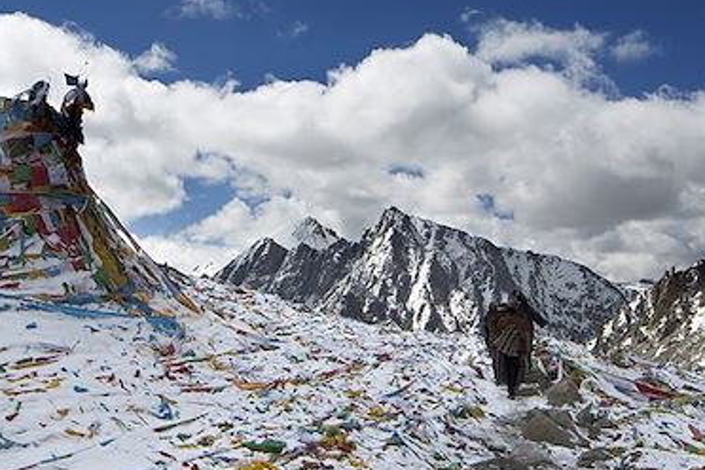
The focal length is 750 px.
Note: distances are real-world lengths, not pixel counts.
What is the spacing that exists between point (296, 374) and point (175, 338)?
286 centimetres

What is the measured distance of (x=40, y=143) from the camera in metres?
20.1

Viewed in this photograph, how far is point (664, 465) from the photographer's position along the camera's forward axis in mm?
11947

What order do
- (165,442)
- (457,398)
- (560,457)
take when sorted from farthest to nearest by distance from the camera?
(457,398)
(560,457)
(165,442)

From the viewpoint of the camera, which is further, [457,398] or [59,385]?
[457,398]

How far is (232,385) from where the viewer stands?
47.5 ft

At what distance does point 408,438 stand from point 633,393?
290 inches

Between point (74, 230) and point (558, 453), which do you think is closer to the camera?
point (558, 453)

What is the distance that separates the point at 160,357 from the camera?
50.7 feet

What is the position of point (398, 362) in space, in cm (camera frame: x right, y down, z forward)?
(127, 324, 1916)

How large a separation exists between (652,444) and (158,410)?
864 centimetres

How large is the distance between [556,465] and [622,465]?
3.68ft

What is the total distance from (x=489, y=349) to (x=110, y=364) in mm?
8301

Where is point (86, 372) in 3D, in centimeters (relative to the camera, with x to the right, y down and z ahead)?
(-428, 225, 1315)

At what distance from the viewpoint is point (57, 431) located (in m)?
10.2

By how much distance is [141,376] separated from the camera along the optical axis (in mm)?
13917

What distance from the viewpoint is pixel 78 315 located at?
15983mm

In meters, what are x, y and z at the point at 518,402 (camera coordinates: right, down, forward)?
(3.83, 3.82, 16.85)

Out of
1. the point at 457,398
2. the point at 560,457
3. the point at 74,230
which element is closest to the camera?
the point at 560,457

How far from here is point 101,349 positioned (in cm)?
1464

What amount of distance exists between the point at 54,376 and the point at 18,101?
10.5 m

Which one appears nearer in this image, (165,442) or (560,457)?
(165,442)

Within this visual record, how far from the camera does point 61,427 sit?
10.4m
